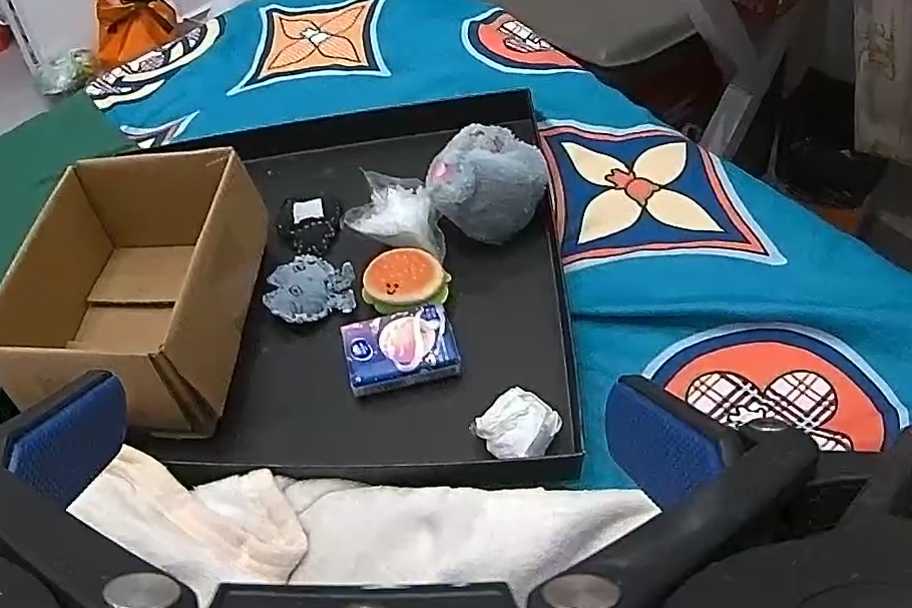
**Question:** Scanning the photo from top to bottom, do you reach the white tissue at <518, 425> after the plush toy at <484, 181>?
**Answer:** Yes

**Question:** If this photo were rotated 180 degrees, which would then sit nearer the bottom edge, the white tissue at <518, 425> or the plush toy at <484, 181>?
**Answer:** The plush toy

